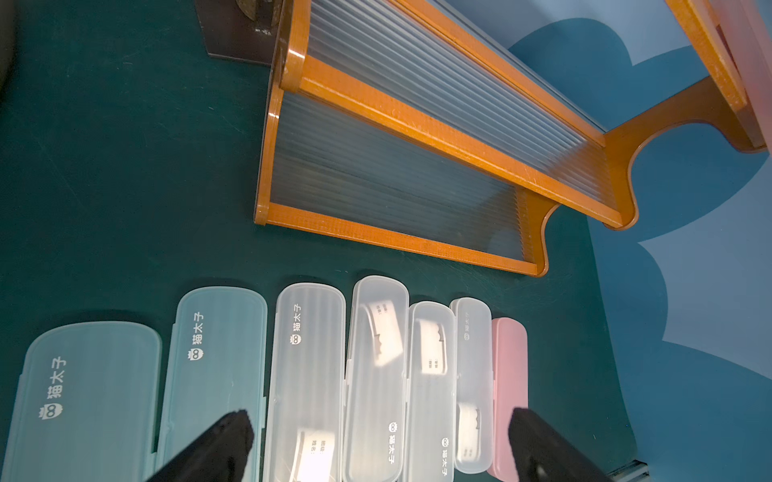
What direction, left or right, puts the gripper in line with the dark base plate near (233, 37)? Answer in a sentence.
That's left.
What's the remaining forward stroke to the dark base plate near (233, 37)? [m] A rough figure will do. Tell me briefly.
Close to 0.32 metres.
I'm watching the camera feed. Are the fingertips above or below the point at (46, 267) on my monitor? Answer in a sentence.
The fingertips appear below the point at (46, 267) in the frame.
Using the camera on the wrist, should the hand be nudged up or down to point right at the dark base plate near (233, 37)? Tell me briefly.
Up, in the image.
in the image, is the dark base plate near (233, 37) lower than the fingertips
No.
